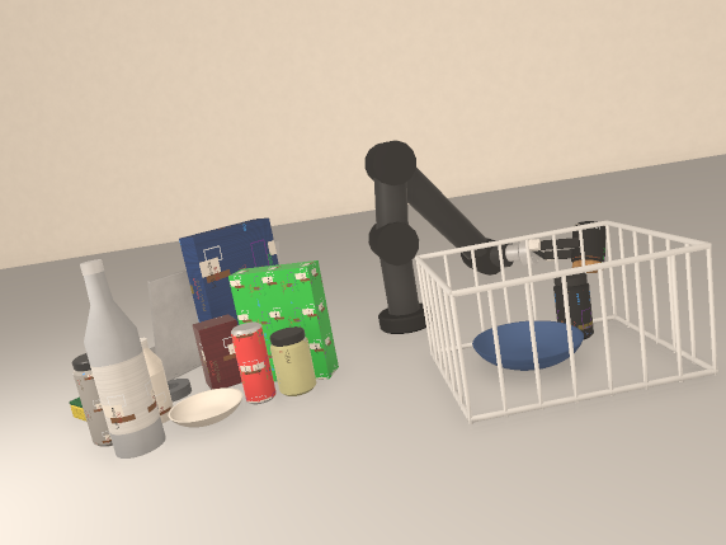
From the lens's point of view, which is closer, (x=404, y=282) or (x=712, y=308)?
(x=712, y=308)

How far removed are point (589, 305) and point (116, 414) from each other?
0.795 metres

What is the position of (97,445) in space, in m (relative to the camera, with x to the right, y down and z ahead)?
(-0.429, 0.279, 0.919)

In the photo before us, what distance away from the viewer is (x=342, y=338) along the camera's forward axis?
1247mm

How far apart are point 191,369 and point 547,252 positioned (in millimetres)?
884

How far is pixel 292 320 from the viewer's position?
102.3 centimetres

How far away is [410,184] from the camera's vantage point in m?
1.199

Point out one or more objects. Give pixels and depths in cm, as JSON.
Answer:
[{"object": "bowl", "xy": [206, 407], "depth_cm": 99.2}, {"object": "jar", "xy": [590, 245], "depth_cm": 126.2}]

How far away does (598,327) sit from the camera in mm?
1050

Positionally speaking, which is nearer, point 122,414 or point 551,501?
point 551,501

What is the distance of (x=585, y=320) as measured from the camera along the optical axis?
991 millimetres

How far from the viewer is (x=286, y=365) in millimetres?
966

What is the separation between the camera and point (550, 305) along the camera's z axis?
3.998ft

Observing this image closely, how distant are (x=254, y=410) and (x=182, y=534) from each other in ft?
1.007

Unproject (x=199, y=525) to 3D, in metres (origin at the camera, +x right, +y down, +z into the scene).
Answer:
(-0.191, 0.296, 0.667)

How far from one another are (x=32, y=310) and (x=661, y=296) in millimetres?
2238

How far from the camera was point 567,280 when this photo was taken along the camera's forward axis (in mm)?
980

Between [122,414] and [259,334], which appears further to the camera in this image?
[259,334]
